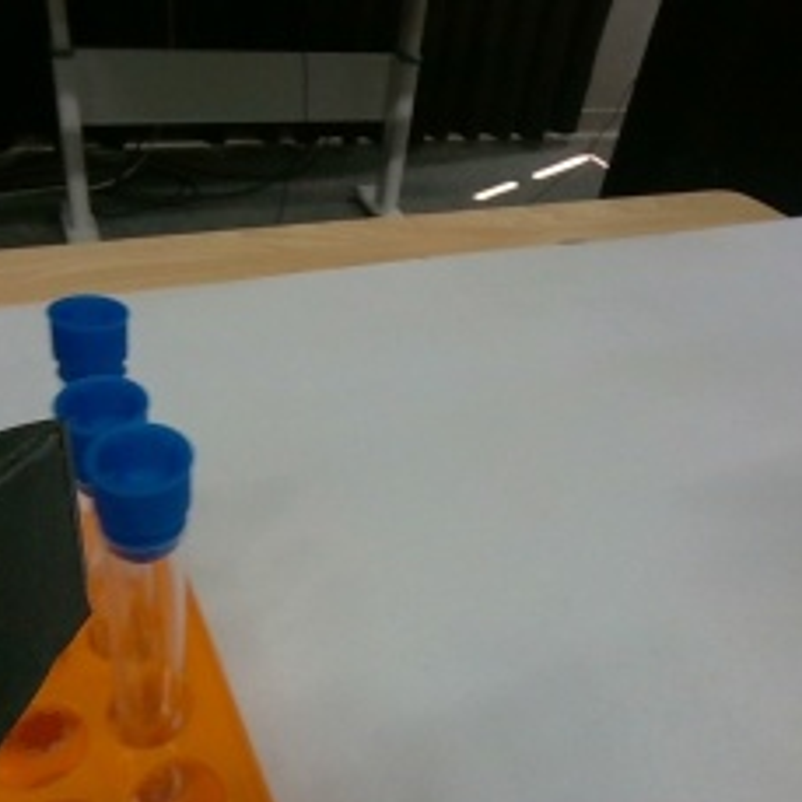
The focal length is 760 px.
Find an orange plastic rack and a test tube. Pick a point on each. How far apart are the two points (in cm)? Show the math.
Orange plastic rack: at (68, 786), depth ≈ 15.1 cm
Test tube: at (141, 457), depth ≈ 12.3 cm
Difference across the image ≈ 7.1 cm
Depth difference = 15.1 - 12.3 = 2.8 cm
Distance = √(difference across the image² + depth difference²) = √(7.1² + 2.8²) = 7.6 cm
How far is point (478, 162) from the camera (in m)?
2.395
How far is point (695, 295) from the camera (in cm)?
47.3
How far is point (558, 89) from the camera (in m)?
2.520
